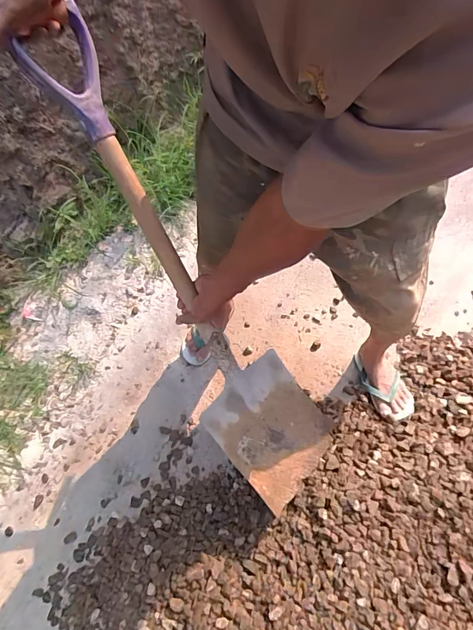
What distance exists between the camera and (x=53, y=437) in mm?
1110

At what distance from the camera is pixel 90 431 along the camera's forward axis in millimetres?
1106

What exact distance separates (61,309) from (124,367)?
1.067 ft

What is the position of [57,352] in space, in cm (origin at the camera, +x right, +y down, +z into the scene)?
(-61.0, 13.1, 122.9)

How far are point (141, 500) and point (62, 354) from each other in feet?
1.80

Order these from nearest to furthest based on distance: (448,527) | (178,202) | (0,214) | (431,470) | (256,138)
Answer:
(256,138)
(448,527)
(431,470)
(0,214)
(178,202)

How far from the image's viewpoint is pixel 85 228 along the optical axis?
4.648 ft

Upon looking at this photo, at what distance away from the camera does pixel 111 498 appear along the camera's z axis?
100.9cm

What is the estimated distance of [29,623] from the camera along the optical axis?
0.89 meters

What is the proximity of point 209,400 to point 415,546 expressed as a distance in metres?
0.63

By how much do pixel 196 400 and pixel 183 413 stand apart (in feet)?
0.18

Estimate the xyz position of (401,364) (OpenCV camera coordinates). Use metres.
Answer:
(0.519, 0.159, 1.131)

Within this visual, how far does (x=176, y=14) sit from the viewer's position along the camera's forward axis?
1424 millimetres

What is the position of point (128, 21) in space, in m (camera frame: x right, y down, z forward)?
(-0.354, -0.957, 1.208)

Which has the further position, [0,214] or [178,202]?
[178,202]

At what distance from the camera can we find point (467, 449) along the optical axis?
85.8 centimetres

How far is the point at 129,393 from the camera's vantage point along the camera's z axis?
116.2 cm

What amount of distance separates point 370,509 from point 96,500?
28.77 inches

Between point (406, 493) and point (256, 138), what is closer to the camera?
point (256, 138)

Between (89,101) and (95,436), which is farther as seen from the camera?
(95,436)

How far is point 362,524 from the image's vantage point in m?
0.78

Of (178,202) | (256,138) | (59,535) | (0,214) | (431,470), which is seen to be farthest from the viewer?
(178,202)

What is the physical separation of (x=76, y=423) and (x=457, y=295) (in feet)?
4.35
